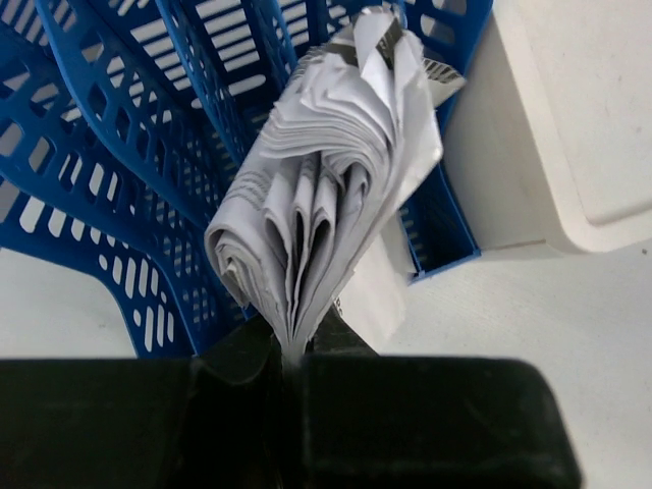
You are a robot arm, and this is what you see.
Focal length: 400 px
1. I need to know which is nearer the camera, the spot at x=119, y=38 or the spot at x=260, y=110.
The spot at x=119, y=38.
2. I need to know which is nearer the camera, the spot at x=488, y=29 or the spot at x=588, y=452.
The spot at x=488, y=29.
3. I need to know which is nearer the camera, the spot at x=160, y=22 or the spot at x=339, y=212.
The spot at x=339, y=212.
